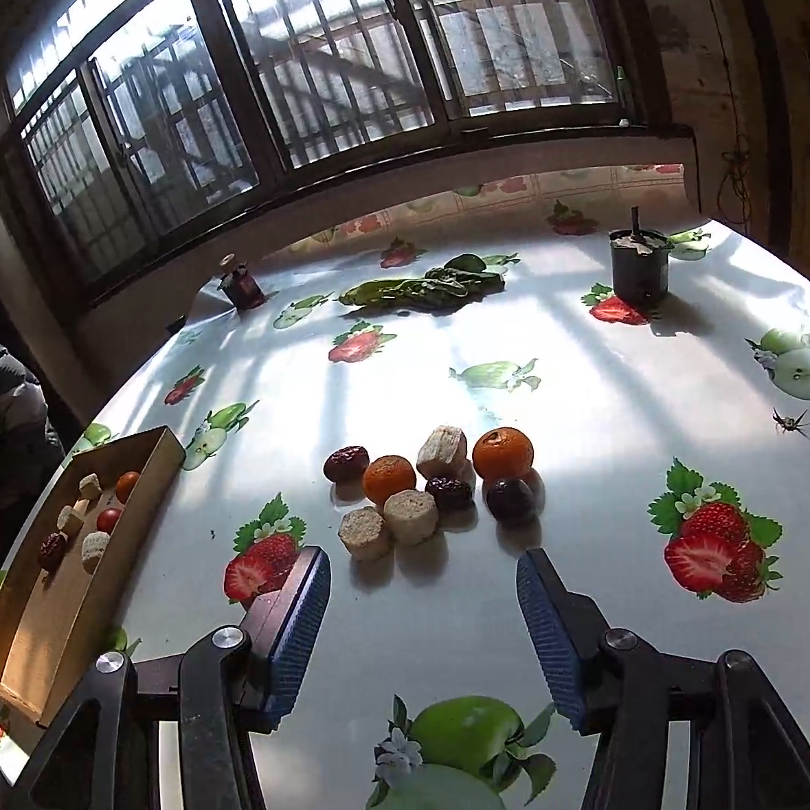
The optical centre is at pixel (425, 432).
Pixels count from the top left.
- How is the tangerine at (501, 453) positioned relative to the camera? Give its x, y, z in centimetres, where the axes are x right, y down, z forward.
= [4.5, 0.4, 23.0]
- Roughly where is the pale round chunk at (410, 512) relative to the camera, in centimetres? Use x right, y down, z forward for the axes and give x, y, z.
= [-0.6, 3.6, 22.4]
